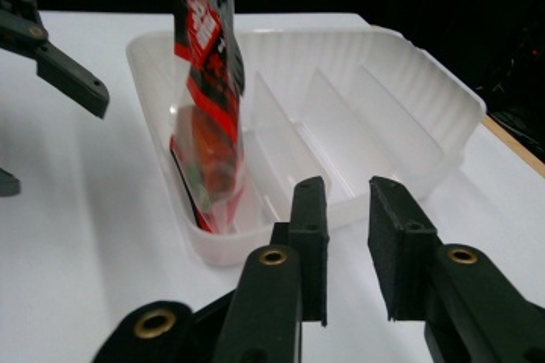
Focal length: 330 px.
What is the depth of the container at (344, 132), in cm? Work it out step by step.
Real size ~ 16.0 cm
Opposite edges: (288, 31), (351, 222)
Apparent size = sqrt((351 - 288)**2 + (222 - 31)**2) = 201 px
Depth = focal length * real size / apparent size = 330 * 16.0 / 201 = 26.3 cm
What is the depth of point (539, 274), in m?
0.277
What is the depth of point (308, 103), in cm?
31.4
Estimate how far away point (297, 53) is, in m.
0.278
